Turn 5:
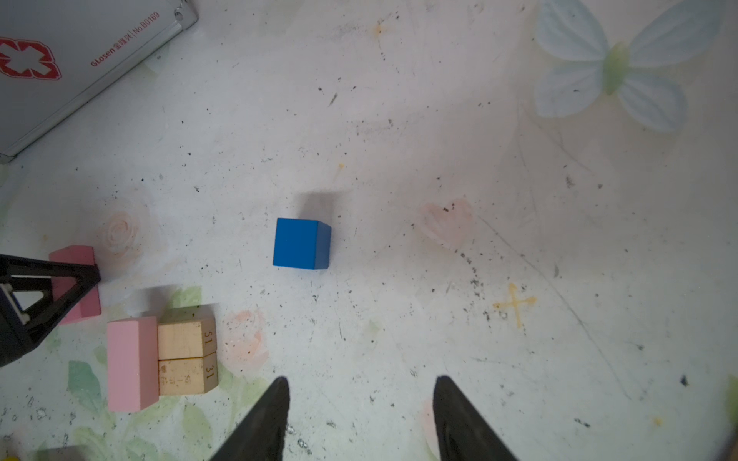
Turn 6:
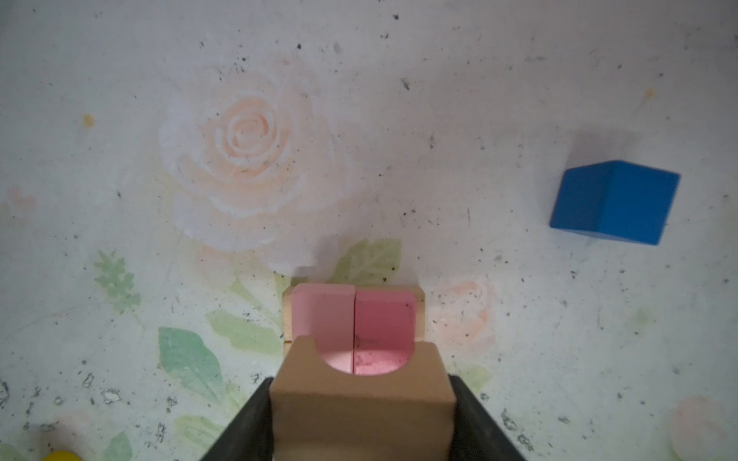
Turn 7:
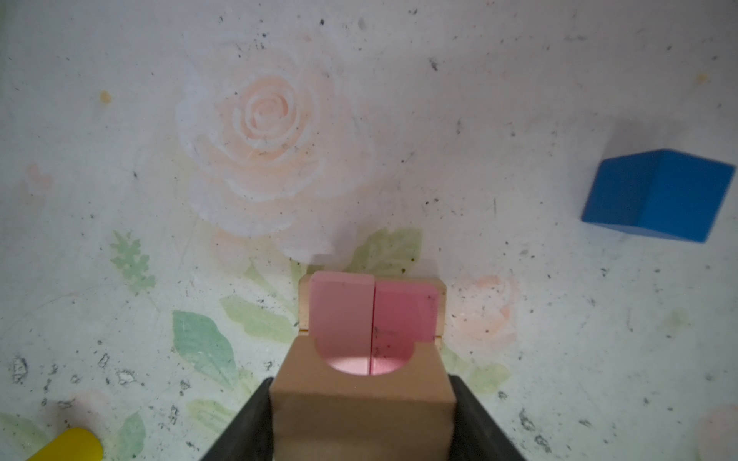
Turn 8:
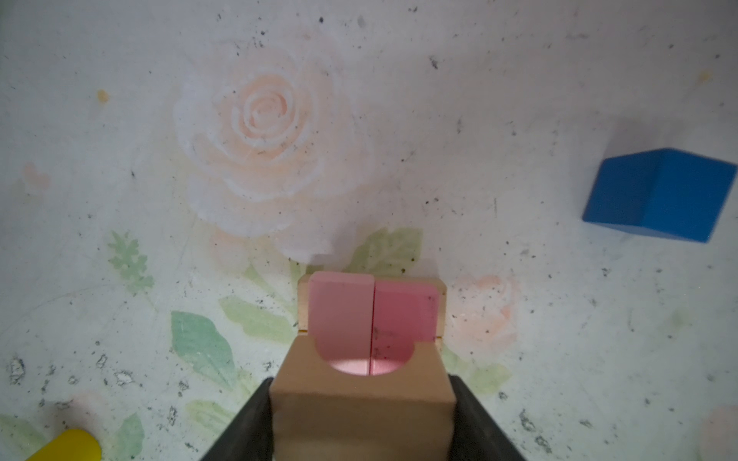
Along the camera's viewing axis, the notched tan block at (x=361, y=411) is 8 cm out.
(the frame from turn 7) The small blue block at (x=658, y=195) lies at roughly 10 cm from the camera.
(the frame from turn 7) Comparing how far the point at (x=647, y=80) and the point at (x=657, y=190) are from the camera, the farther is the point at (x=647, y=80).
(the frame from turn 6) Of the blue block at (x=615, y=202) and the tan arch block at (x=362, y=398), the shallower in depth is the tan arch block.
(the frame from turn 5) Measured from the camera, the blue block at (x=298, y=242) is 17 cm away.
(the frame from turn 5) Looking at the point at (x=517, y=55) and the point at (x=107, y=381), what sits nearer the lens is the point at (x=517, y=55).
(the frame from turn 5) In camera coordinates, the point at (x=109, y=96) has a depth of 24 cm.
